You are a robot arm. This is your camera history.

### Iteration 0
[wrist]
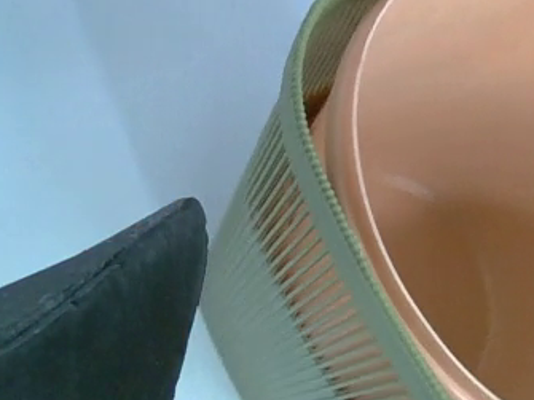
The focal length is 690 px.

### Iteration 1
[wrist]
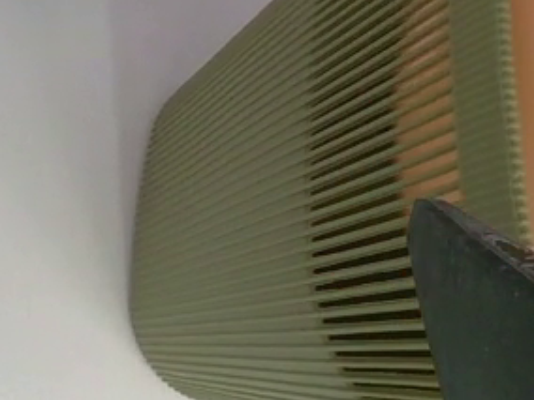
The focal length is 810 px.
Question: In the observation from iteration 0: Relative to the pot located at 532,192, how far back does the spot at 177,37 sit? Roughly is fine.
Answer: I'd say 13 centimeters.

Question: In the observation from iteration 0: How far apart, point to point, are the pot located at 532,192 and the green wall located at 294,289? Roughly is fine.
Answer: Around 23 centimeters, point to point.

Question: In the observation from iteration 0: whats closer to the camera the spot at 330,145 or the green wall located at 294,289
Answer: The spot at 330,145 is closer to the camera.

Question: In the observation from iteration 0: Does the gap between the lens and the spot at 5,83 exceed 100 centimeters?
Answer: No

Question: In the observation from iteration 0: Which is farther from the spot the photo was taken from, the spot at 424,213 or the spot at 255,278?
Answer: The spot at 424,213, I'd say.

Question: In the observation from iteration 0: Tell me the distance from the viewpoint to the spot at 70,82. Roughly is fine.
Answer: Its depth is about 55 centimeters.

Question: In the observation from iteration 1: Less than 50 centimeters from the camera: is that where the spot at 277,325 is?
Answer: Yes

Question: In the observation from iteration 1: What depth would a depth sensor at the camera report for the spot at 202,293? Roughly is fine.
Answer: I'd estimate 37 centimeters.

